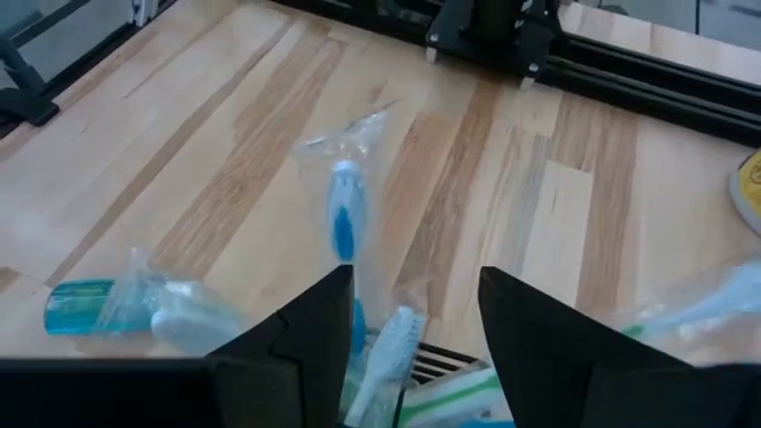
the toothbrush @ 395,348 less than 33 mm from the end effector fingertips

no

